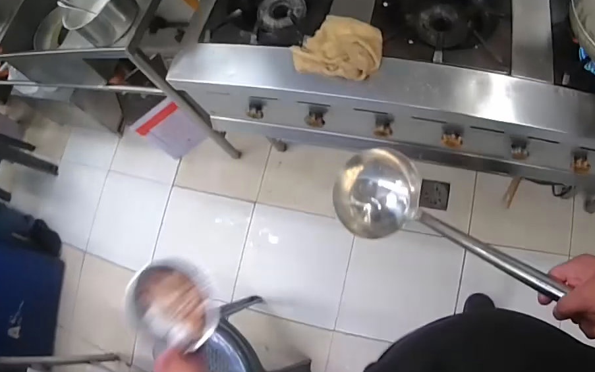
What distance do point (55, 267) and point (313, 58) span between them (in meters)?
1.708

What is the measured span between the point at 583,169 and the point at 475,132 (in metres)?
0.272

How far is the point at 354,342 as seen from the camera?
135.1 cm

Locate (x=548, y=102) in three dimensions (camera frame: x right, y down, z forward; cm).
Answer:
(49.9, -16.8, 69.0)

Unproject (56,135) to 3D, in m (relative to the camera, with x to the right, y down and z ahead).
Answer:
(-1.374, -0.267, 1.994)

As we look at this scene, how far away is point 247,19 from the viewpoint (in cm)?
96.8

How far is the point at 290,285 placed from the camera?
1.497 m

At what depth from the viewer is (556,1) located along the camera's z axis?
709mm

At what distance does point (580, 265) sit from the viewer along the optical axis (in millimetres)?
364

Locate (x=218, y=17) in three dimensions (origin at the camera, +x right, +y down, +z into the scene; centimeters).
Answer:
(-20.1, -40.2, 91.2)

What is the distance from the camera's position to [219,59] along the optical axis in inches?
34.08

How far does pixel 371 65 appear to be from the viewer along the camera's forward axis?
748 millimetres

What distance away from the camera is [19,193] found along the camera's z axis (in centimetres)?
197.1

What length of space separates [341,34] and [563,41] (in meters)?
0.491

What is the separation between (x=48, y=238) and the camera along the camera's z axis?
174.1 cm
